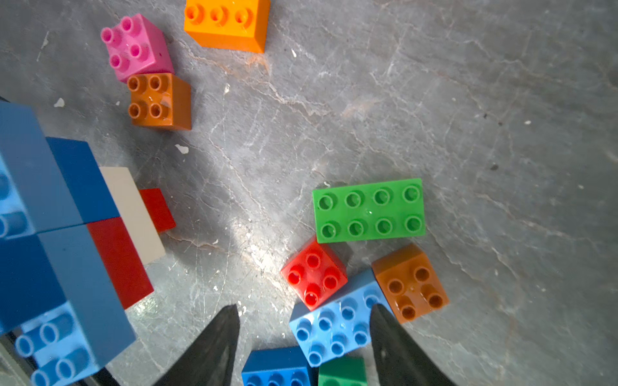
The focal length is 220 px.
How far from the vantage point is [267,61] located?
150mm

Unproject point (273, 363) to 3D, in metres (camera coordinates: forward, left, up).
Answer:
(0.151, 0.021, -0.111)

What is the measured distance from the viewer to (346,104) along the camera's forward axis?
0.475ft

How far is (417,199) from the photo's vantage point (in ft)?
0.39

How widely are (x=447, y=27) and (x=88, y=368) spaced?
0.821ft

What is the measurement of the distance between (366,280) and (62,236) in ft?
0.53

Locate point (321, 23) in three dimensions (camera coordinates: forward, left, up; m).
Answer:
(0.143, -0.012, 0.104)

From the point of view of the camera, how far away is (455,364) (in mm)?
147

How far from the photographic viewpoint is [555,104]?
12.7cm

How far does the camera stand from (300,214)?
0.16 metres

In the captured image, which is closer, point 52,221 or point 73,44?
point 52,221

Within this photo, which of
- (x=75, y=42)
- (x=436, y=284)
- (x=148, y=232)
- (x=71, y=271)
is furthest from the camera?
(x=75, y=42)

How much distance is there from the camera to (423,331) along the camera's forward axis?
0.15 metres

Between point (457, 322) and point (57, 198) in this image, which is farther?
point (457, 322)

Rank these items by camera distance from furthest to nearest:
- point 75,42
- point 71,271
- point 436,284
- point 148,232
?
point 75,42, point 148,232, point 436,284, point 71,271

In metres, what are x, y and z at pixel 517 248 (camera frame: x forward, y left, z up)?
(0.136, -0.135, -0.033)

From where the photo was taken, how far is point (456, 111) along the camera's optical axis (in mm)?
135

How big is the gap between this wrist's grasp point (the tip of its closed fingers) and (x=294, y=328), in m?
0.06

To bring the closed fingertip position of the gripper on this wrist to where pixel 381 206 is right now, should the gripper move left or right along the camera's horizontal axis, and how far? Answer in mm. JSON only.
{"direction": "right", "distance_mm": 46}

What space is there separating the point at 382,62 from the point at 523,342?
192 mm

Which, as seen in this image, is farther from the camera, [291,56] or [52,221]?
[291,56]

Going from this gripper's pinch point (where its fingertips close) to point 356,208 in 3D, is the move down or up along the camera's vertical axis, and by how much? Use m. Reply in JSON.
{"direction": "up", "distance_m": 0.042}

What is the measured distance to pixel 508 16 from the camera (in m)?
0.13

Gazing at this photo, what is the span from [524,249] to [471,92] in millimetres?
97

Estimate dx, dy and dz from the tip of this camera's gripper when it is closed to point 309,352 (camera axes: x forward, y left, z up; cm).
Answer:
(4.1, -0.4, -4.3)

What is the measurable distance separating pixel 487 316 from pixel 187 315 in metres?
0.22

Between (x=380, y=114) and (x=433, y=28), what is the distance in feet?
0.18
